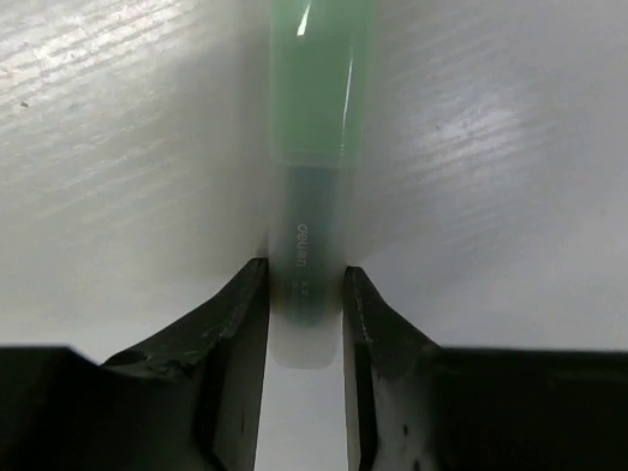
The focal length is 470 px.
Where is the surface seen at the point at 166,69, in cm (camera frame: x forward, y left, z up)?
(11.8, 3.7, 4.2)

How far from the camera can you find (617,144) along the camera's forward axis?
149mm

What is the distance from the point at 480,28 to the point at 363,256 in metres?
0.076

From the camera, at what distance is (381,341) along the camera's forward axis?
0.084 metres

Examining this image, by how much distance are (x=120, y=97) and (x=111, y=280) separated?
57 millimetres

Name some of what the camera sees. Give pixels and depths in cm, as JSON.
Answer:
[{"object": "green stick", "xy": [320, 84], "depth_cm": 11.4}, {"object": "light green highlighter", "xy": [309, 132], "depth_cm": 11.9}]

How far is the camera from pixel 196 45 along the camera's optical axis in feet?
0.382

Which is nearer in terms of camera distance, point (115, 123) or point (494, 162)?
point (115, 123)

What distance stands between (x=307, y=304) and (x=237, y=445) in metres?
0.058

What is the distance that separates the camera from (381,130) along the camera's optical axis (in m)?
0.134

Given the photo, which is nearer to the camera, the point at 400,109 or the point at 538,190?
the point at 400,109

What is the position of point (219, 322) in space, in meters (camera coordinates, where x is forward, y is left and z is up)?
(0.095, 0.019, -0.017)

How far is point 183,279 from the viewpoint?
150mm

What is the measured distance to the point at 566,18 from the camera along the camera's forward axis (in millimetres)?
126

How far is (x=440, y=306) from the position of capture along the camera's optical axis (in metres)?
0.171

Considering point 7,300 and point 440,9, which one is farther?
point 7,300

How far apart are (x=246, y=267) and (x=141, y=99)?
0.054 meters

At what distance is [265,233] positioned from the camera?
14.6 centimetres
